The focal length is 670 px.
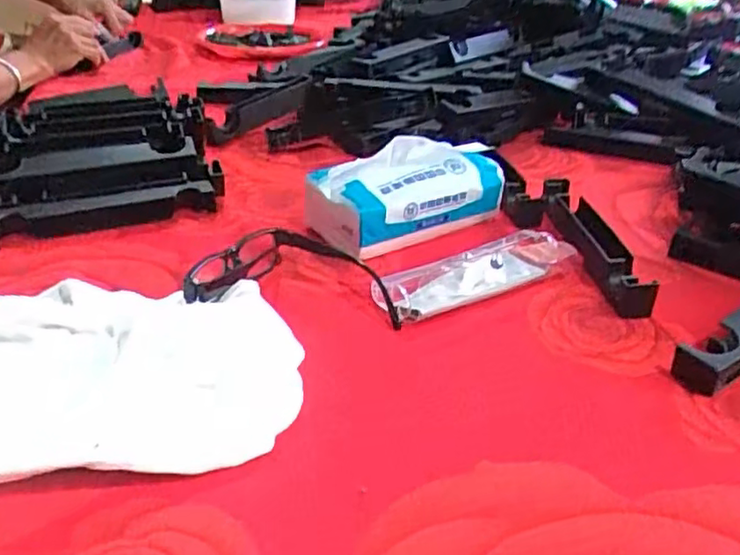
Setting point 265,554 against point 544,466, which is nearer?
point 265,554

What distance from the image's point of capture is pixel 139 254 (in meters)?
0.565

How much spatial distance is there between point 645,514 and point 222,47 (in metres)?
0.990

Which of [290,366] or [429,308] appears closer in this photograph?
[290,366]

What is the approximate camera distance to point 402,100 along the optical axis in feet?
2.421

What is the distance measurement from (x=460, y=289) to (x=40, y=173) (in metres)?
0.399

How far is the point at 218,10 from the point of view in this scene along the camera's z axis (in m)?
1.243

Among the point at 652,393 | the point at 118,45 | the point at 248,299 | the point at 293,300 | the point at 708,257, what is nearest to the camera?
the point at 652,393

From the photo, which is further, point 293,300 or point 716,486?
point 293,300

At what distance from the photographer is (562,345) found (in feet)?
1.473

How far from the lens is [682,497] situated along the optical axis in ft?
1.125

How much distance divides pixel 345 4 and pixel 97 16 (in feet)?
1.855

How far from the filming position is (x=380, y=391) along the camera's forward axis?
0.415 metres

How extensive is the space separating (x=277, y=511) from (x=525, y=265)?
287 millimetres

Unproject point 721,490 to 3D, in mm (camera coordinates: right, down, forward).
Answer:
(183, 111, 347)

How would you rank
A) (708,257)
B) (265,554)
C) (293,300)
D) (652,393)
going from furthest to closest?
1. (708,257)
2. (293,300)
3. (652,393)
4. (265,554)

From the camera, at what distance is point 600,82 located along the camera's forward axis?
0.781m

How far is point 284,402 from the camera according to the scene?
0.394 m

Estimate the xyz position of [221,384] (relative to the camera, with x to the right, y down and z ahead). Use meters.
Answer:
(-0.086, 0.061, 0.384)

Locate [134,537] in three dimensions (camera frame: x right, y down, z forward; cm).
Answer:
(-11.4, 12.6, 32.3)

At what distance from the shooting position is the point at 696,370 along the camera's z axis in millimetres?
415

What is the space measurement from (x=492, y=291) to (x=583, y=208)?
0.526ft

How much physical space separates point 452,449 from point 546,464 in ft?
0.169
